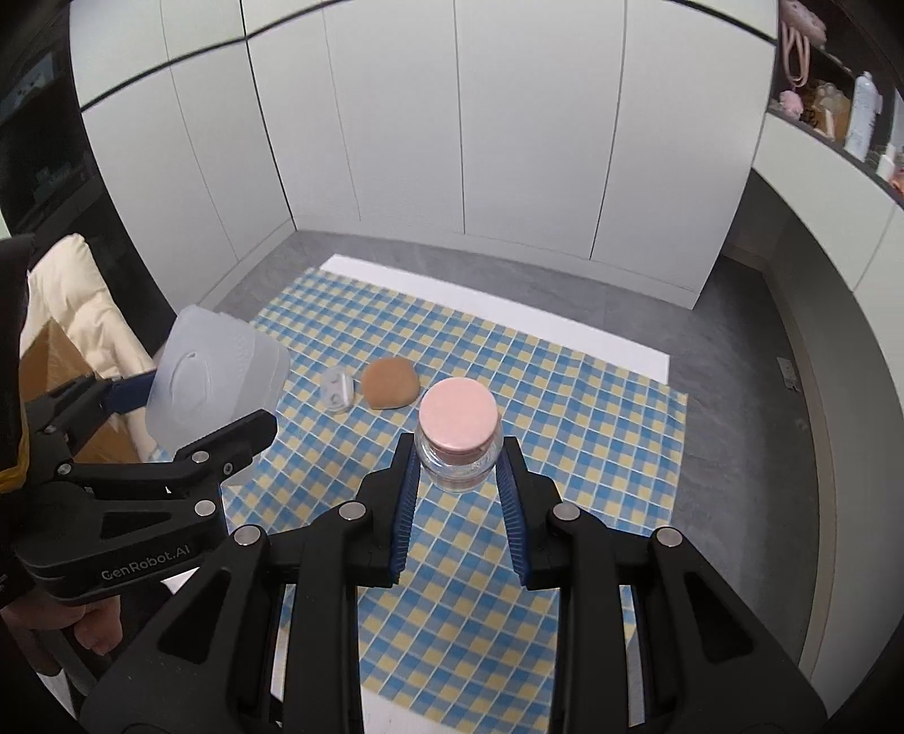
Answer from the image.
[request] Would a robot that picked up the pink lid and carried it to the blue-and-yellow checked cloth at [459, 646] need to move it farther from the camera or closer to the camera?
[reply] farther
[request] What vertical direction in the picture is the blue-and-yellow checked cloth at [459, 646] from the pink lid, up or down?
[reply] down
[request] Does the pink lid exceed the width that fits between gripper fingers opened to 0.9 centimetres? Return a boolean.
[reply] true
